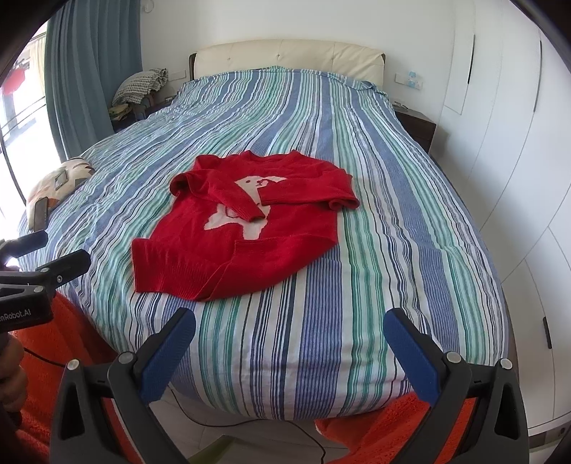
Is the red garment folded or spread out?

The red garment is spread out on the bed.

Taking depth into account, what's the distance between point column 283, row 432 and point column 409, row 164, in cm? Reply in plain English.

The distance of point column 283, row 432 from point column 409, row 164 is about 94.5 centimeters.

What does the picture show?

A bedroom seen from above, with a red long-sleeved garment laid out on a large striped bed and black gripper parts at the edges of the view.

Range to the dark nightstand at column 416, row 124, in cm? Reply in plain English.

The distance from the camera to the dark nightstand at column 416, row 124 is 134.5 centimeters.

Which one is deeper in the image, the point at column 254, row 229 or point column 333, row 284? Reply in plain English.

Between the point at column 254, row 229 and point column 333, row 284, the one that lies farther from the camera is the point at column 254, row 229.

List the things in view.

There is a bed with a striped cover, a red garment, pillows, curtains, dark nightstands, white cabinet doors, orange-red rugs, a cable and black gripper parts.

